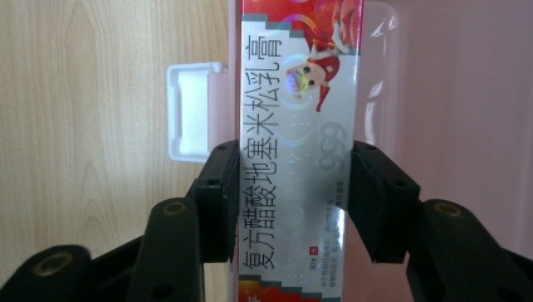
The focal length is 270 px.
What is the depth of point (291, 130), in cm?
9.1
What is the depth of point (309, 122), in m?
0.09
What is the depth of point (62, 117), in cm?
22.1
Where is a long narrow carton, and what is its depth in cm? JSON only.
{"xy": [301, 34], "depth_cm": 8.6}
